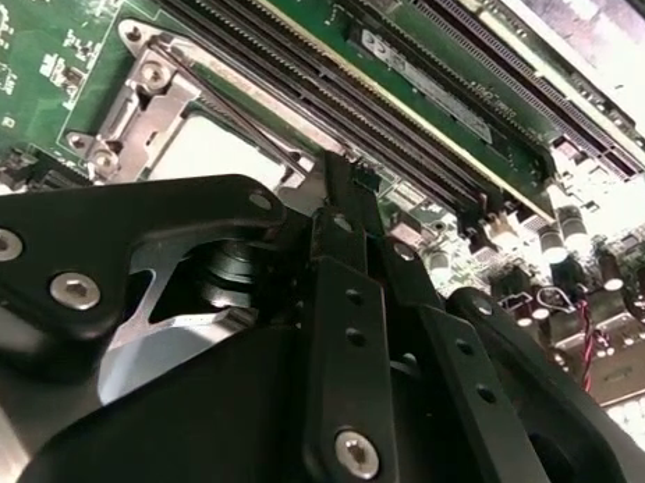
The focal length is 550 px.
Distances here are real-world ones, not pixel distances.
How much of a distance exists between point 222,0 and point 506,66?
8.1cm

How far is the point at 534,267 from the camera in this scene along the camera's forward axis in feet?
0.709

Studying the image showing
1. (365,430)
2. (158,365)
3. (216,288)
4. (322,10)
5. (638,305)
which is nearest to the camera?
(365,430)

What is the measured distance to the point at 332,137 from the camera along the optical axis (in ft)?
0.607

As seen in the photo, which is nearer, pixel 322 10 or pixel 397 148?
pixel 322 10

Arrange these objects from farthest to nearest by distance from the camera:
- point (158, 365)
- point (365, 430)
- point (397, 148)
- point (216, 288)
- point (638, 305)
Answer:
point (158, 365)
point (638, 305)
point (397, 148)
point (216, 288)
point (365, 430)

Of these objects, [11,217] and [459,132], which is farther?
[459,132]

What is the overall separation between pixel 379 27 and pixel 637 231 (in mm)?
119

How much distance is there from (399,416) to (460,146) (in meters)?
0.082

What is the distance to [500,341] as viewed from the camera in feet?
0.364

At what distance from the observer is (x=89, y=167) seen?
20.5 cm

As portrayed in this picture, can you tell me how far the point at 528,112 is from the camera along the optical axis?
6.67 inches

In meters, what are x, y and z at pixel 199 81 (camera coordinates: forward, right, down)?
(0.173, -0.039, -0.051)

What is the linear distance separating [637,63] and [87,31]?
0.510ft

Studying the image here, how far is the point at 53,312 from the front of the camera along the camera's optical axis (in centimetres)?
6.7

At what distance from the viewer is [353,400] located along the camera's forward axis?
0.235 ft

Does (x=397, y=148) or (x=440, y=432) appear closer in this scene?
(x=440, y=432)

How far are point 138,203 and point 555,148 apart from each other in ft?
0.445

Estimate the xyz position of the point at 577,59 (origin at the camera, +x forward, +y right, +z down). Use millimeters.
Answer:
(85, 39, -28)

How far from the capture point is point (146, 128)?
0.607 feet

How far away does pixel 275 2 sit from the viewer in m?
0.124

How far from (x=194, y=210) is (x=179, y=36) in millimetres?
90

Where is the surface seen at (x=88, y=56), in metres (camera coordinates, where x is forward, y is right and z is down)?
(0.176, -0.078, -0.061)
